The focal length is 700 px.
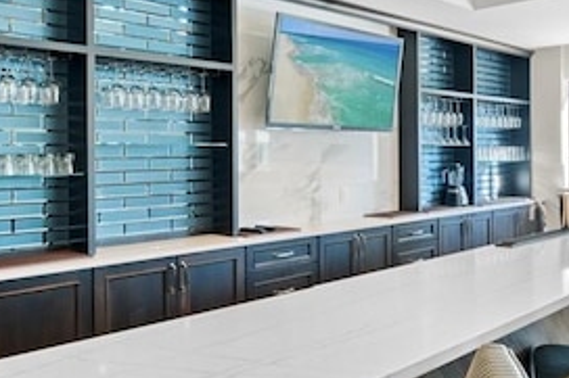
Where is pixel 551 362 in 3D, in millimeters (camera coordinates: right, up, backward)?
(707, -459, -1787)

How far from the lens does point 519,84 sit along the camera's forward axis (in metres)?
6.59

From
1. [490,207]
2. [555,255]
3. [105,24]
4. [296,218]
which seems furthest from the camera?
[490,207]

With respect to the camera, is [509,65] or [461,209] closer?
[461,209]

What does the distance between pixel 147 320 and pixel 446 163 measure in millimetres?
3263

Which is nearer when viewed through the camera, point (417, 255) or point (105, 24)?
point (105, 24)

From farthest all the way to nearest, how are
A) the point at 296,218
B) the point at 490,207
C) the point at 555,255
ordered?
the point at 490,207
the point at 296,218
the point at 555,255

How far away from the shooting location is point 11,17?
10.8 ft

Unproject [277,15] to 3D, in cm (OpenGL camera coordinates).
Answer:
(-3, 106, -423)

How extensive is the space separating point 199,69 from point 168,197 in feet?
2.42

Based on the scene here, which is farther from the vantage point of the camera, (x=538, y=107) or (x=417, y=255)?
(x=538, y=107)

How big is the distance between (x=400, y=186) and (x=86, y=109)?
2.75m

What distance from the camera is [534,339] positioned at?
6.64 feet

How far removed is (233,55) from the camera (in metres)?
3.92

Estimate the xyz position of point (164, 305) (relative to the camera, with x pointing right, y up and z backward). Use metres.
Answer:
(-0.55, -0.55, -3.46)

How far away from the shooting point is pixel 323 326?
1371 mm

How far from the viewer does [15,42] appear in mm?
3131

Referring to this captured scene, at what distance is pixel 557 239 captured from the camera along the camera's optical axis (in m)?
2.69

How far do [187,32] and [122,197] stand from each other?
3.24ft

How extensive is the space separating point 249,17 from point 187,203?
3.90 feet

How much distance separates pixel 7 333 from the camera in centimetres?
297

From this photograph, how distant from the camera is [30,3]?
11.0 feet

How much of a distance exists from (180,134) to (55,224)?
837 millimetres
